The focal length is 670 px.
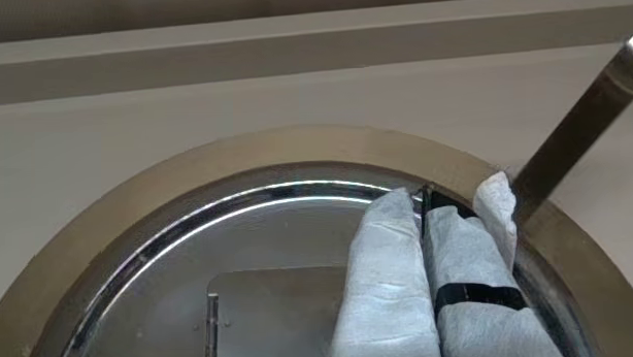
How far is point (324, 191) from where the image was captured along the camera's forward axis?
31.9cm

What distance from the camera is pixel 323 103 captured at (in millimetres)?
358

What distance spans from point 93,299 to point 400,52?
0.666 feet

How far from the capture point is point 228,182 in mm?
320

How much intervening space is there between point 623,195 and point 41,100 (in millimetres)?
299

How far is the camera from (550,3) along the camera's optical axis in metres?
0.37

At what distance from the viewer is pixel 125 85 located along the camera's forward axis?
356 millimetres

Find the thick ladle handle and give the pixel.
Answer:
(592,117)

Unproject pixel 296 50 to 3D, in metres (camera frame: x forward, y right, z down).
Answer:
(0.358, -0.009, -0.066)

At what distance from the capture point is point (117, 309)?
290 mm

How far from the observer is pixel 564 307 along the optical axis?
282 millimetres

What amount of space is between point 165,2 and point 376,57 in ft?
0.37

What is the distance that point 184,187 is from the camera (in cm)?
31.9

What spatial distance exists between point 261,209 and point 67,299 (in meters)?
0.09

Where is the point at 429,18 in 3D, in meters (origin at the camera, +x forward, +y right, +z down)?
(0.361, 0.061, -0.085)
